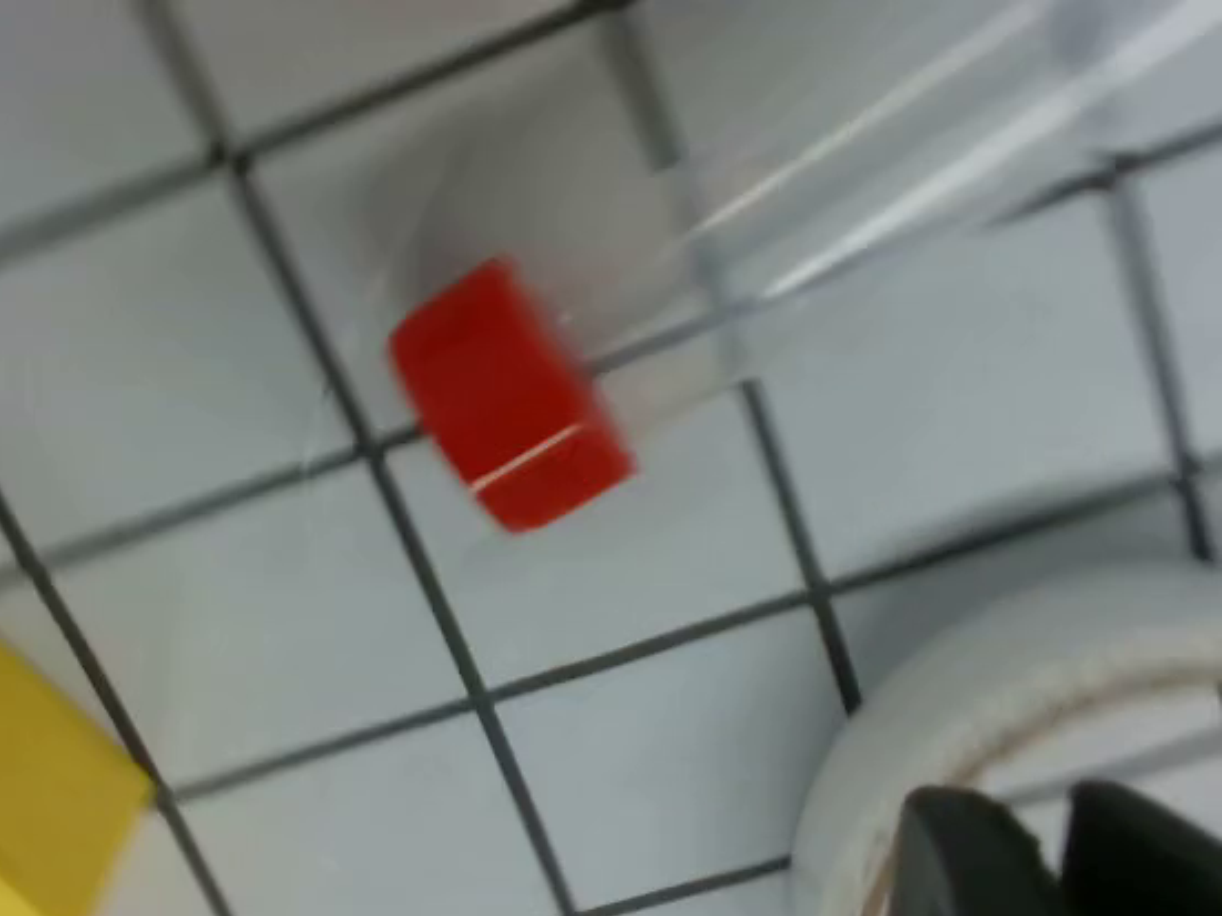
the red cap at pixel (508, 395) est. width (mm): 19
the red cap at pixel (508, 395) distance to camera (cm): 15.4
